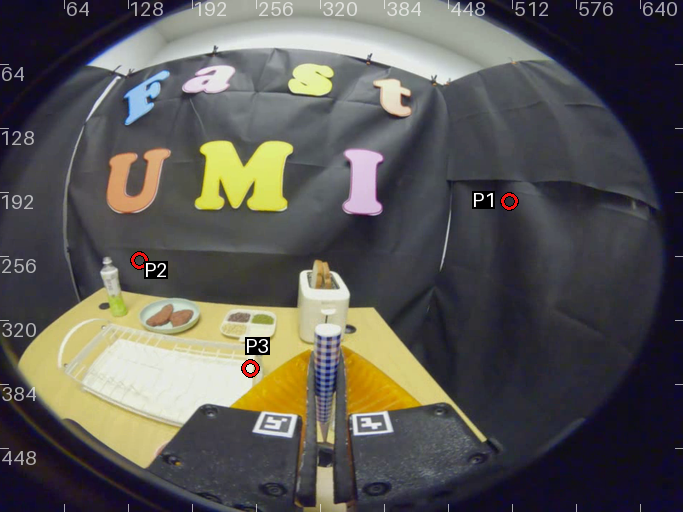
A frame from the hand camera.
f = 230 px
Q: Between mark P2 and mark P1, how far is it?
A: 1408 mm
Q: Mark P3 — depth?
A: 321 mm
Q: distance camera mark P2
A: 634 mm
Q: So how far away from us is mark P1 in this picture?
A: 623 mm
